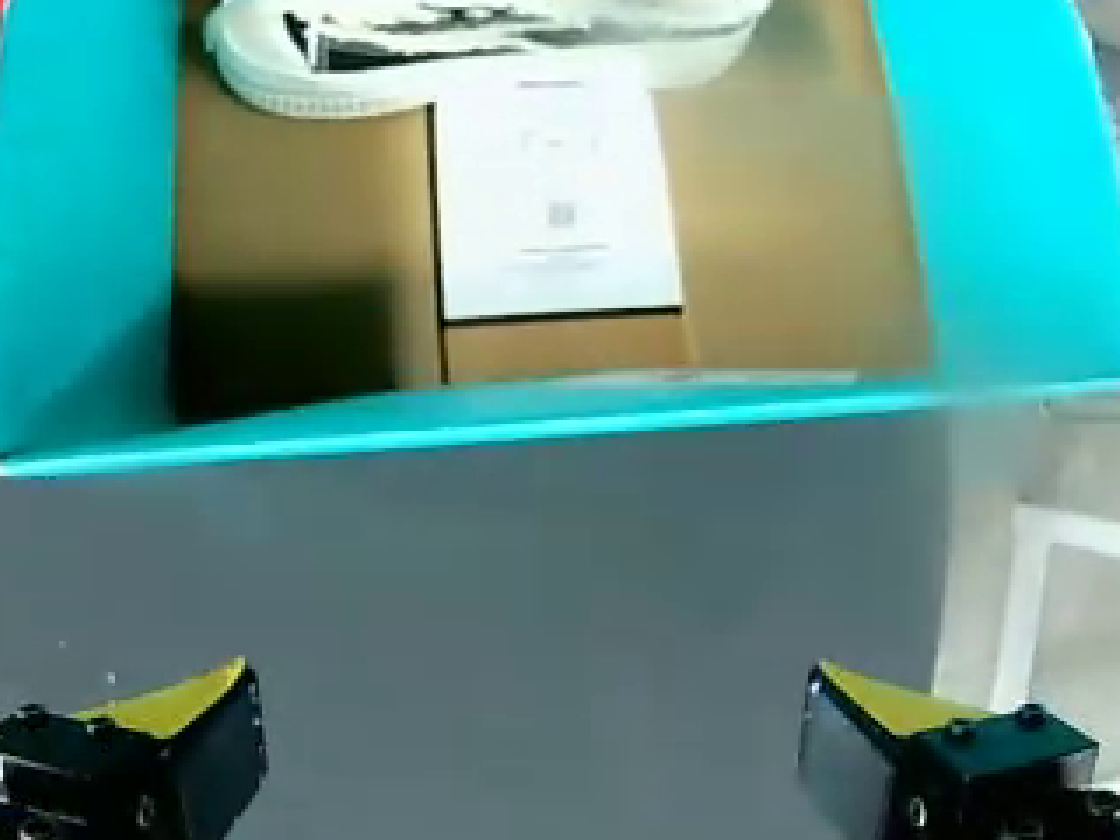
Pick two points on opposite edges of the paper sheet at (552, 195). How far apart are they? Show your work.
True size ≈ 11.0 cm
Edges: (440, 201), (668, 190)
Apparent size = √((668 - 440)² + (201 - 190)²) = 228 px
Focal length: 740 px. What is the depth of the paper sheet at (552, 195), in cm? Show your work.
Distance from the camera = focal length · true size / apparent size = 740 · 11.0 / 228 = 35.7 cm
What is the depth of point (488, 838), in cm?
35.3
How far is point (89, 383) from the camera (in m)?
0.255
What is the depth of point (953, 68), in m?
0.279
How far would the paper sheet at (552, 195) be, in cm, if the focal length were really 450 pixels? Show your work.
Distance from the camera = focal length · true size / apparent size = 450 · 11.0 / 228 = 21.7 cm
